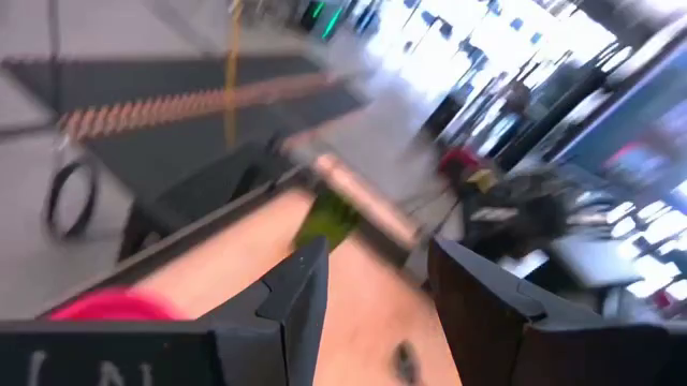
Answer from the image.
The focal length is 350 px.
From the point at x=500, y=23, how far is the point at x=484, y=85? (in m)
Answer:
0.63
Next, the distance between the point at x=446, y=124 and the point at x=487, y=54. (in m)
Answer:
0.82
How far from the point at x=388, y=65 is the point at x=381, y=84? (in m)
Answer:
0.41
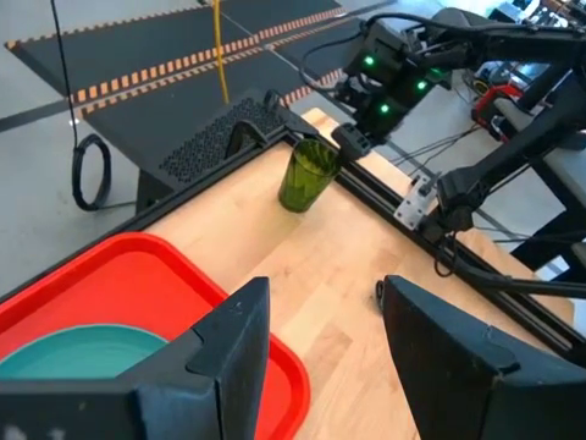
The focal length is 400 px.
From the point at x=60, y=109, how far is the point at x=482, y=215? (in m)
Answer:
2.29
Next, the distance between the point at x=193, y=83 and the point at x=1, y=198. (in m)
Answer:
1.08
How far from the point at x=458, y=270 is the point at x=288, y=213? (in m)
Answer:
0.35
